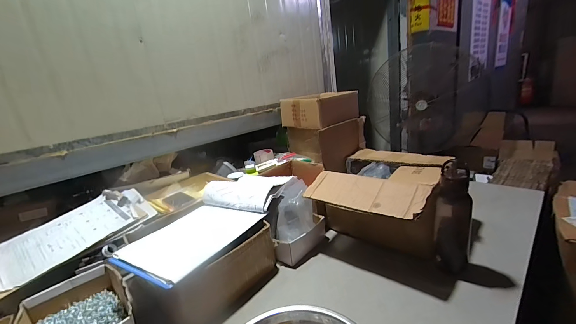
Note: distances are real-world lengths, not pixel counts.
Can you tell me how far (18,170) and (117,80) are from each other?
357 millimetres

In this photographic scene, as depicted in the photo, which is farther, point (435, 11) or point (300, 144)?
point (435, 11)

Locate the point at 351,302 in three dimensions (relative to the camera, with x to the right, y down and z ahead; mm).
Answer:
(135, 298, 559)

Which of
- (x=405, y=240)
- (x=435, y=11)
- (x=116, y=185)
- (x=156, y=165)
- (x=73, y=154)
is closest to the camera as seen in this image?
(x=405, y=240)

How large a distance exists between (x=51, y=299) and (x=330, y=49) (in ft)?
4.849

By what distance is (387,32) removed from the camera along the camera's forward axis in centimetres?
202.3

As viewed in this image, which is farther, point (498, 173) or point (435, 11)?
point (435, 11)

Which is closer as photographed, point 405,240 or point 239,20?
point 405,240

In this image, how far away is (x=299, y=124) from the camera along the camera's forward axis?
3.781ft

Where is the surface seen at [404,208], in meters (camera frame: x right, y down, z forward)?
(0.241, 0.095, 0.545)

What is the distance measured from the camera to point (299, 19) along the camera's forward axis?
4.242ft

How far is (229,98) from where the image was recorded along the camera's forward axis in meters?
1.096

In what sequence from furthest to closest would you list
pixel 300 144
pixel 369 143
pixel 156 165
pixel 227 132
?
pixel 369 143
pixel 300 144
pixel 227 132
pixel 156 165

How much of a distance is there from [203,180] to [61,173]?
1.388 feet

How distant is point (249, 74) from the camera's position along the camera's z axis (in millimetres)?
1147

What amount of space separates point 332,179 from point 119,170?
774mm

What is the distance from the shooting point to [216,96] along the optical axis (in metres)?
1.060

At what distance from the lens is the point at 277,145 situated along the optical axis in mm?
1632

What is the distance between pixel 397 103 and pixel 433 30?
0.543 meters

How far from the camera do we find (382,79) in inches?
84.01

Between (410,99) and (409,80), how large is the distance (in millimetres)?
144

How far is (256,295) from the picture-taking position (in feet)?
1.998

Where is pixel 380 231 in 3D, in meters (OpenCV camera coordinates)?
(0.253, 0.190, 0.724)
